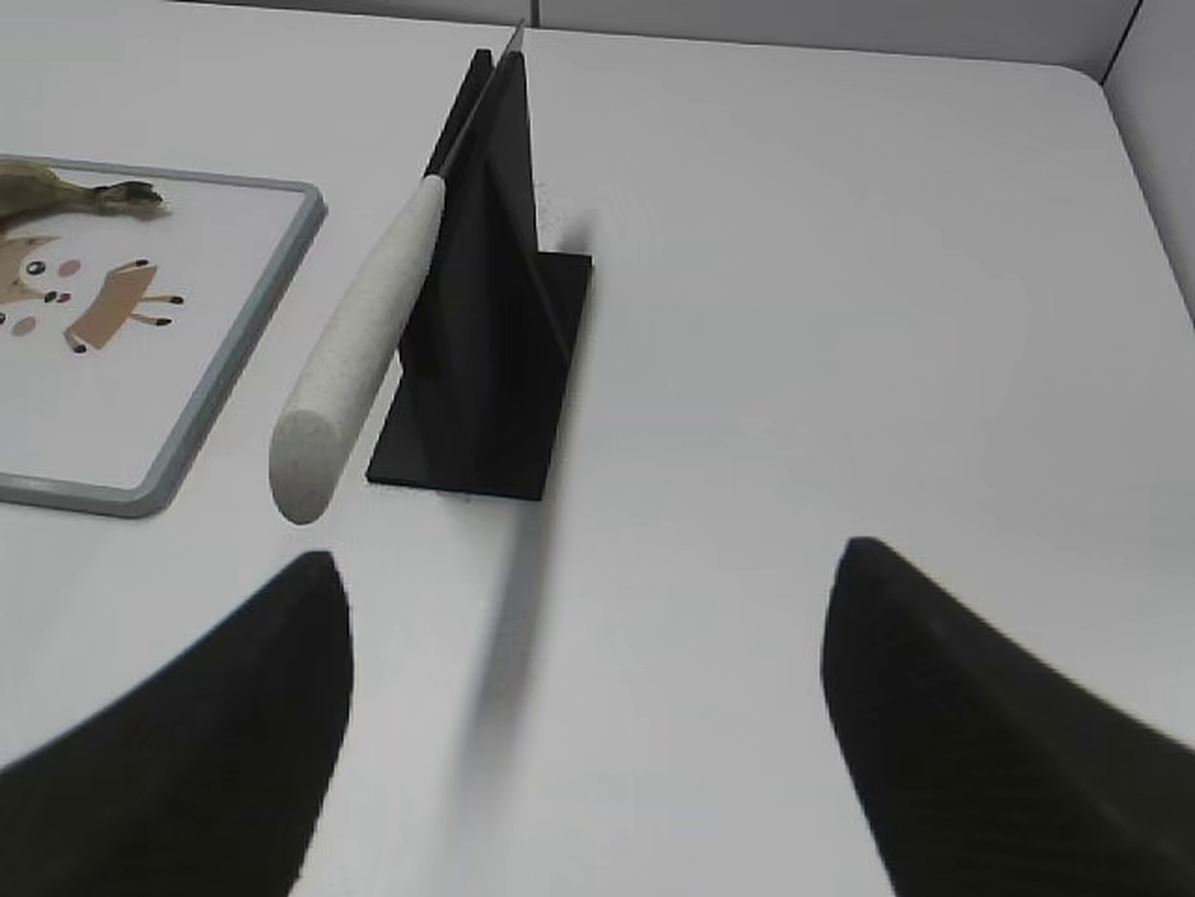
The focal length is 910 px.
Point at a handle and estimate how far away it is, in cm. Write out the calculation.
Location: (359, 344)
Endpoints: (323, 331), (390, 360)
Apparent span = sqrt((390 - 323)**2 + (360 - 331)**2) = 73 px
Actual span ~ 2.0 cm
Depth = focal length * actual span / apparent span = 910 * 2.0 / 73 = 24.9 cm
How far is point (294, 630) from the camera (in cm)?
9.8
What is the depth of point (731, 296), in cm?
47.4
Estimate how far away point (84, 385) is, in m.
0.427
